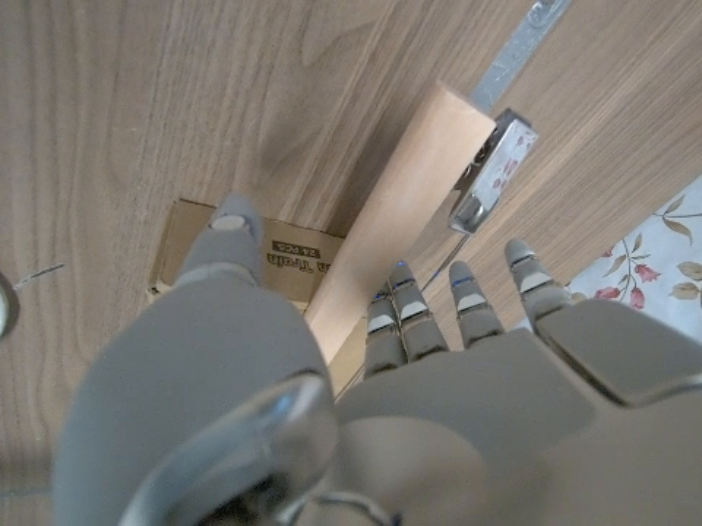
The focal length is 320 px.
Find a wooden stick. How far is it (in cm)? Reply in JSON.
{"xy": [448, 130], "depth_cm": 12.4}
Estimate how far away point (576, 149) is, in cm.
25.6
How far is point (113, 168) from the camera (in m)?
0.175
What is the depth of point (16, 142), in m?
0.156
